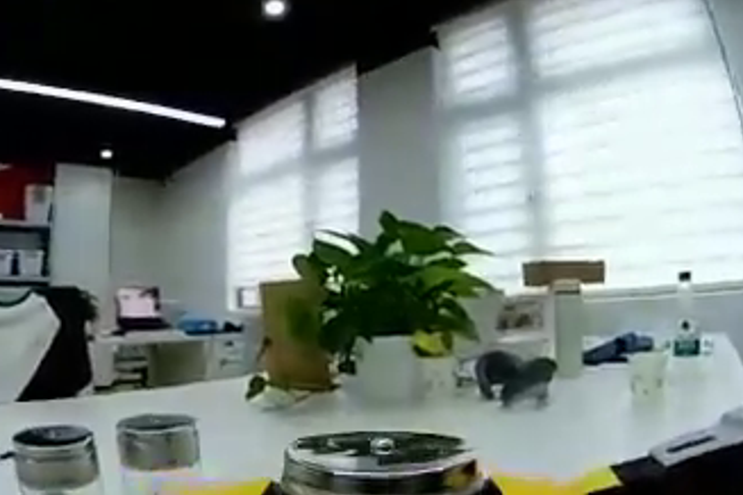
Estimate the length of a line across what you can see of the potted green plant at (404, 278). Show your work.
Physical size ~ 33.2 cm
Endpoints: (329, 353), (453, 230)
Apparent size = sqrt((453 - 329)**2 + (353 - 230)**2) = 175 px
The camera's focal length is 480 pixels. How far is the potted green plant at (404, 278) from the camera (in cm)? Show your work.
Distance from the camera = focal length * physical size / apparent size = 480 * 33.2 / 175 = 91.1 cm
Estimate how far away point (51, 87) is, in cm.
269.8
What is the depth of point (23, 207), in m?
3.79
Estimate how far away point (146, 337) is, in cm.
266.1
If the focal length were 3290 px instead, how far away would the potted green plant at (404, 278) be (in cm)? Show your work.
Distance from the camera = focal length * physical size / apparent size = 3290 * 33.2 / 175 = 624.2 cm
